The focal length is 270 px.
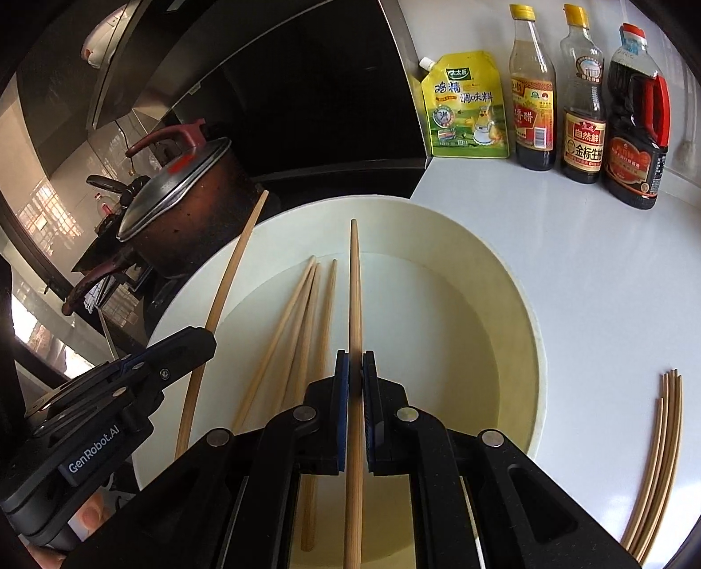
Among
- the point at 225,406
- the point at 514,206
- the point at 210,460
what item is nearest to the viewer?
the point at 210,460

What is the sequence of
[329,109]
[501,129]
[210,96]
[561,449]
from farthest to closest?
[210,96]
[329,109]
[501,129]
[561,449]

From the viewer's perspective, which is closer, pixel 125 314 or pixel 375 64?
pixel 375 64

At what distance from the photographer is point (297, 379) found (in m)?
0.188

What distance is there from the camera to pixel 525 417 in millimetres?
87

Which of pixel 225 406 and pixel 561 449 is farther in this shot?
pixel 225 406

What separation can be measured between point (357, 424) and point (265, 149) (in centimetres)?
55.9

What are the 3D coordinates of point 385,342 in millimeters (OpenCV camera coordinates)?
(25, 42, 191)

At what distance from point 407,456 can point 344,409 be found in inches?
0.99

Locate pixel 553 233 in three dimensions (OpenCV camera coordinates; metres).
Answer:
(0.213, -0.057, 0.226)

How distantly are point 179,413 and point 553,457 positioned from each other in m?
0.305

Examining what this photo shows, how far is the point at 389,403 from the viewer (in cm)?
8.5

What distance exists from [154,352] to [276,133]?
489mm

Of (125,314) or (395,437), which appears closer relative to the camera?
(395,437)

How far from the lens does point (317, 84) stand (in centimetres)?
34.3

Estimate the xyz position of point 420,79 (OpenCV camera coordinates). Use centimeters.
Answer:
(10.5, -31.7, 32.1)

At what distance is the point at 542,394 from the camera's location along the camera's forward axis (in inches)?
3.26

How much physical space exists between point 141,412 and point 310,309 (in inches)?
6.50

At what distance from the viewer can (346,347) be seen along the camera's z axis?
0.651 ft

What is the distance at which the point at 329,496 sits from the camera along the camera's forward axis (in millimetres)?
129

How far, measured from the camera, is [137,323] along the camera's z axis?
412 millimetres

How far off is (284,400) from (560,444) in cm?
20.1

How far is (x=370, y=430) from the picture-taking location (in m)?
0.072
